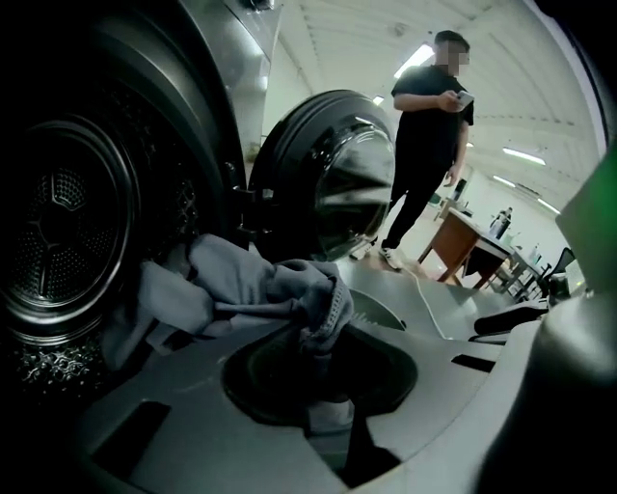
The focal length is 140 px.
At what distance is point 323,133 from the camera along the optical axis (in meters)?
0.181

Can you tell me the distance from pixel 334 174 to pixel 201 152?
0.182 m

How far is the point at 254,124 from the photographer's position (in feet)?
0.559

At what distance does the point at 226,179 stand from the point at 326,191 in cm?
14.8

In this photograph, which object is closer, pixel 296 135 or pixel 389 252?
pixel 296 135

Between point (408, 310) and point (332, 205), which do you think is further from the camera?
point (408, 310)

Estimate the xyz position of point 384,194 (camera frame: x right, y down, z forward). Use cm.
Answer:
(20.4, -15.0, 37.9)

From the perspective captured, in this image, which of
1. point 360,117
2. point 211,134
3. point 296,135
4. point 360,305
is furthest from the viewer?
point 360,305

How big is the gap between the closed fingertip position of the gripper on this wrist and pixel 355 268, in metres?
0.784

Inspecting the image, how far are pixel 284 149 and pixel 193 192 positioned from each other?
0.129 meters

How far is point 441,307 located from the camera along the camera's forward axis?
2.221 feet

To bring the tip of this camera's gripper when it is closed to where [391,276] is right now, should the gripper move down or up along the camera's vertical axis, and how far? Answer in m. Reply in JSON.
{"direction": "down", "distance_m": 0.132}

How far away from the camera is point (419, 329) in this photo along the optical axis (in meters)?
0.559

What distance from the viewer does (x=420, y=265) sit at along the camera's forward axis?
1.180 m

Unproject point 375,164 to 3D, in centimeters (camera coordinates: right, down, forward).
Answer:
(13.8, -18.0, 28.1)

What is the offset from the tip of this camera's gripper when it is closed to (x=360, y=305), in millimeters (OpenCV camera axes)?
(118, 101, 251)

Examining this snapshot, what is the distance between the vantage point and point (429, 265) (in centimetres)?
121.6

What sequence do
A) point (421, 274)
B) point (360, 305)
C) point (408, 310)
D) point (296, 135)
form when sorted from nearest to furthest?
point (296, 135) → point (360, 305) → point (408, 310) → point (421, 274)

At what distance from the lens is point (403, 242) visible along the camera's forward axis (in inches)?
67.17

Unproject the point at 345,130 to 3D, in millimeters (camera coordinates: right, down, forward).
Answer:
(53, -185, 195)

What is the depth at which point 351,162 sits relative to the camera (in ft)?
0.753

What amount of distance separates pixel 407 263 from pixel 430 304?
54.1 cm

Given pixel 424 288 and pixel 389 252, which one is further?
pixel 389 252

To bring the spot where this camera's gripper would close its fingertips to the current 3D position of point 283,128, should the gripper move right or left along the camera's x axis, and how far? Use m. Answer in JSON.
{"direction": "left", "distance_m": 0.046}

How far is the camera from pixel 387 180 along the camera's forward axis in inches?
13.88

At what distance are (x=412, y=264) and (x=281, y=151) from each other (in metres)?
1.401

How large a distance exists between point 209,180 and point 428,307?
102.9cm
